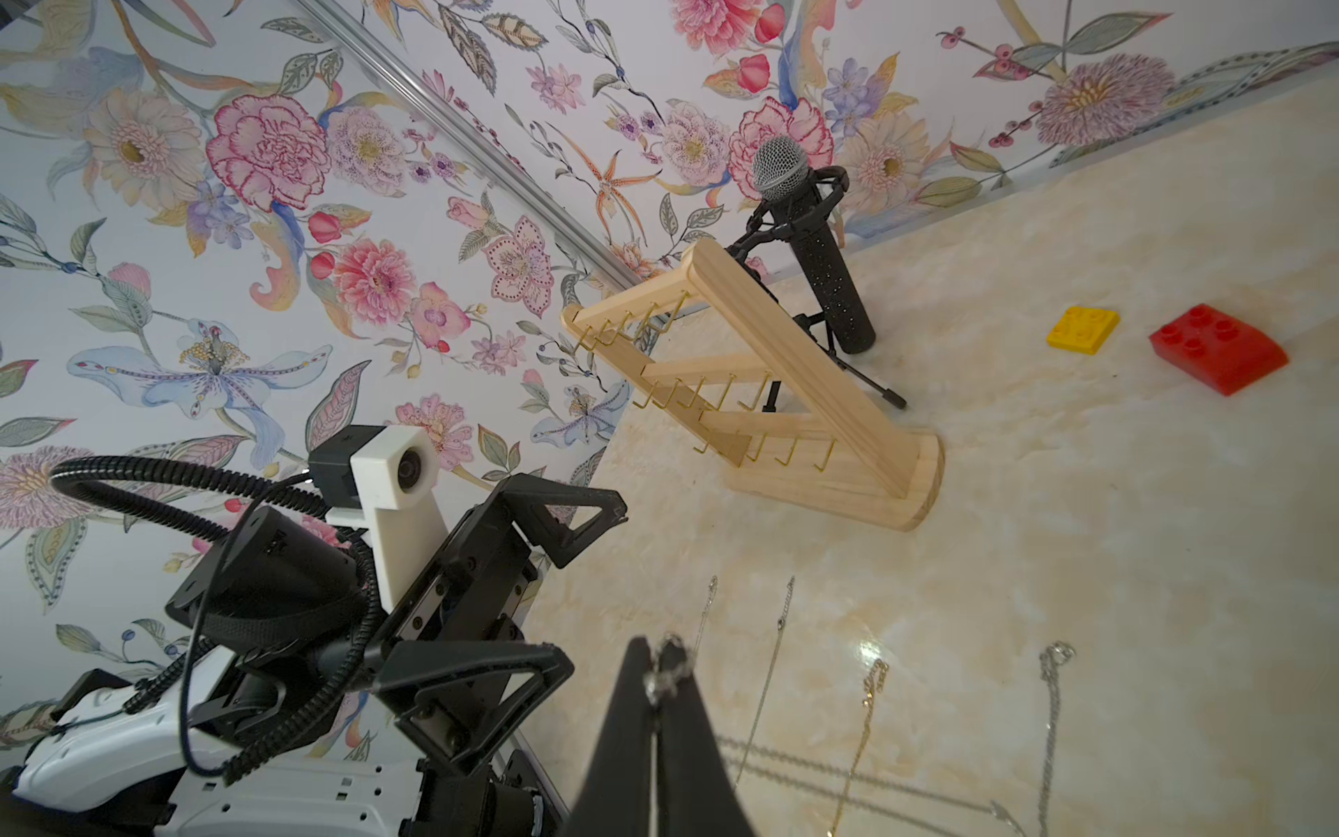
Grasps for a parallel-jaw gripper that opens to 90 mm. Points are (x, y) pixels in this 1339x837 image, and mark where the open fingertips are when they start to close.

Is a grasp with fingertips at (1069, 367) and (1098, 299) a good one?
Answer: Yes

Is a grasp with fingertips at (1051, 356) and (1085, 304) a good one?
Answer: Yes

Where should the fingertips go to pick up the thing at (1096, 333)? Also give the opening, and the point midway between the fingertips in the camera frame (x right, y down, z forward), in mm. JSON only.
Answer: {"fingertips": [[1057, 361], [1103, 303]], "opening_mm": 53, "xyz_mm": [332, -50, 363]}

